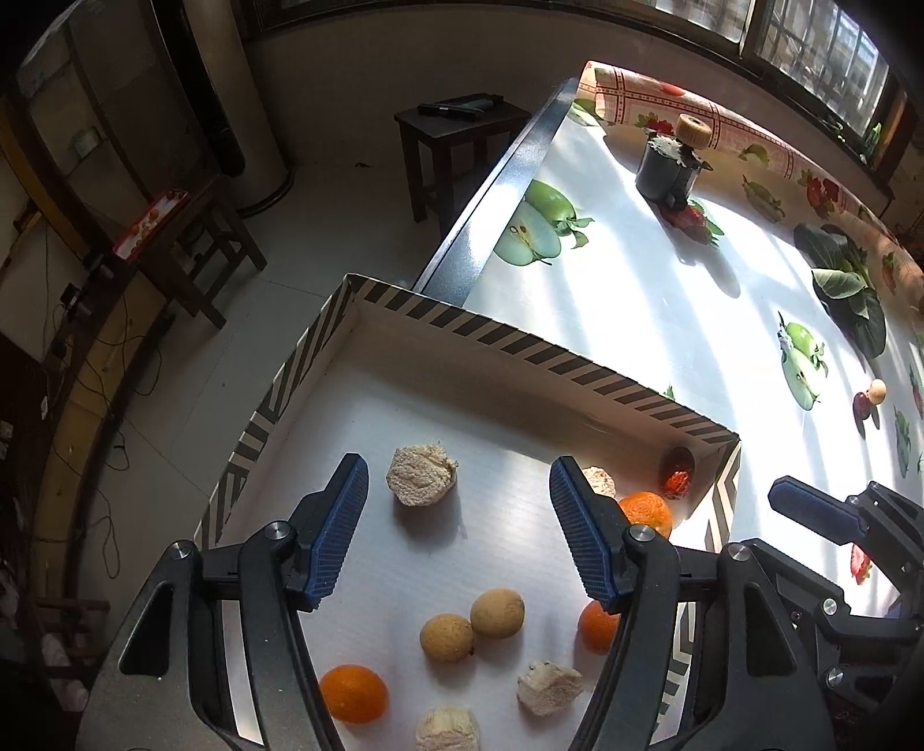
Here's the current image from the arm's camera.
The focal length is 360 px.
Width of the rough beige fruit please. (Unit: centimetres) Approx. 3.1 centimeters.
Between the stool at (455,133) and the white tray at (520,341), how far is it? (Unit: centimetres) Approx. 93.7 centimeters.
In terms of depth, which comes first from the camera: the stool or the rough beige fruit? The rough beige fruit.
